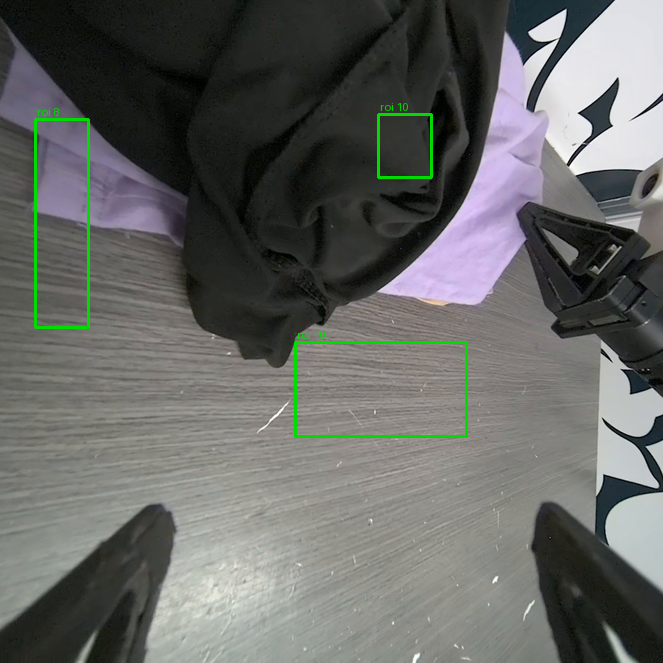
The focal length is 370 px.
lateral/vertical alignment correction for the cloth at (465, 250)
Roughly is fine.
right 4 inches and up 0 inches
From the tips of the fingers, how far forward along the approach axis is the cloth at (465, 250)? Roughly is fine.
approx. 9 inches
